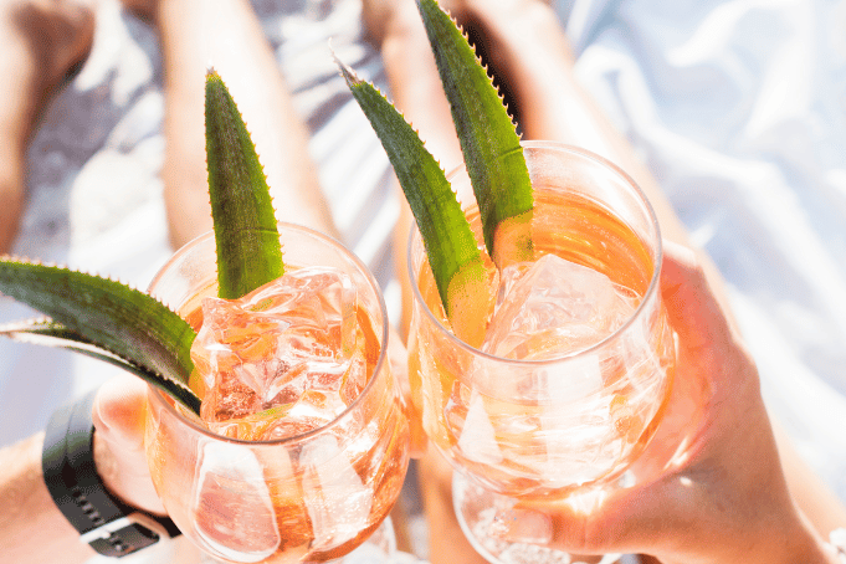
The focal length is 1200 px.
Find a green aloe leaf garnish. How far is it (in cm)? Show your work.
Pixel: (432, 215)
Edge pixels: (339, 60), (480, 341)
Size in pixels = sqrt((480 - 339)**2 + (341 - 60)**2) = 314 px
Real size ~ 10.1 cm
Depth = focal length * real size / size in pixels = 1200 * 10.1 / 314 = 38.6 cm
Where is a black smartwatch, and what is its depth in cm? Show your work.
Pixel: (90, 488)
Edge pixels: (49, 418), (132, 552)
Size in pixels = sqrt((132 - 49)**2 + (552 - 418)**2) = 158 px
Real size ~ 7.1 cm
Depth = focal length * real size / size in pixels = 1200 * 7.1 / 158 = 53.9 cm
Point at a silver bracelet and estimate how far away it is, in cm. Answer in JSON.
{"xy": [842, 550], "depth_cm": 54.0}
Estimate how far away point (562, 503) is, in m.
0.437
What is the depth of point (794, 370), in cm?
68.4
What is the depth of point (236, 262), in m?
0.398
